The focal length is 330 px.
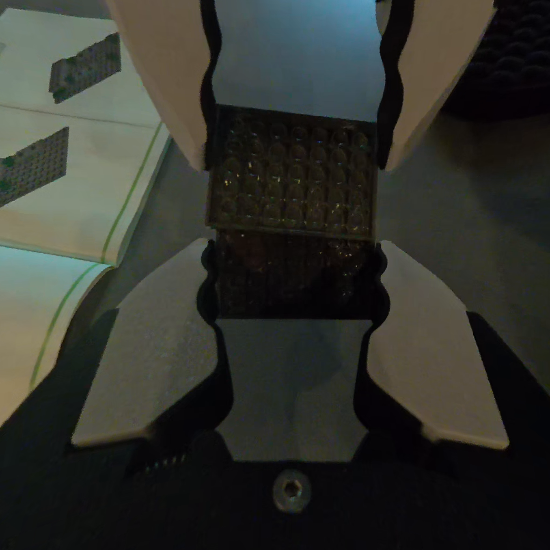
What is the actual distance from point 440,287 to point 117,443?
0.090m

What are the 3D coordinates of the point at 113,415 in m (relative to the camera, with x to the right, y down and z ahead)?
(-0.030, 0.027, 0.066)

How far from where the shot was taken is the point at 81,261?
0.651ft

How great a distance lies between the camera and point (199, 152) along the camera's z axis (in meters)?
0.112

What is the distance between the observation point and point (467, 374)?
2.76 inches

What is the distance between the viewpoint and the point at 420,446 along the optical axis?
0.206 ft

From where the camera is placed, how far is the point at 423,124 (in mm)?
104

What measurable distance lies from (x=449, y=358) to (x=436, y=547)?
40mm

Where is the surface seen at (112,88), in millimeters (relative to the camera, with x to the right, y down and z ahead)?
(-118, -137, 245)

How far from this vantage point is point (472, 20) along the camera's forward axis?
0.260ft

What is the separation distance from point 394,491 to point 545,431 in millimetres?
35

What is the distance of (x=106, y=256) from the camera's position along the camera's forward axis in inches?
7.93

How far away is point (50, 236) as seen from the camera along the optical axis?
0.684ft

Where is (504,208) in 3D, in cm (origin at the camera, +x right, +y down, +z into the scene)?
(14.5, -4.2, 19.3)

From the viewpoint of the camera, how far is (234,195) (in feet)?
0.418
